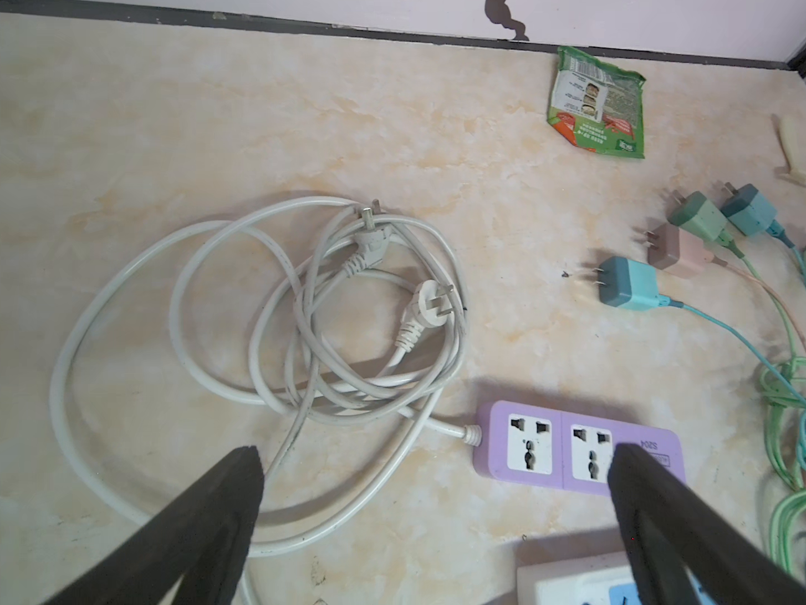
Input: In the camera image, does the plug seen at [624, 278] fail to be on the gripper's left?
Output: Yes
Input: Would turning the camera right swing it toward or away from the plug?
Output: Toward
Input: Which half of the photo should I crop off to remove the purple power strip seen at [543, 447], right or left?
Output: Right
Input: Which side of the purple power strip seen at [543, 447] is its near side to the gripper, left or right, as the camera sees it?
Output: Left
